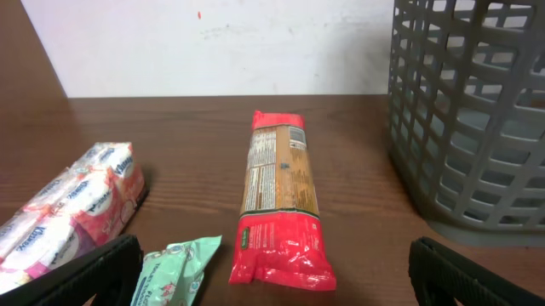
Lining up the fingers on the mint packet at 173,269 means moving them 0.079 metres left and 0.105 metres down.
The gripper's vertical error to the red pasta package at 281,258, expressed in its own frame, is 0.119 metres down.
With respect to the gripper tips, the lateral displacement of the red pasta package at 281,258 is 0.007 metres right.
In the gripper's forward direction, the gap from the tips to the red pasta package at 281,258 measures 0.108 metres.
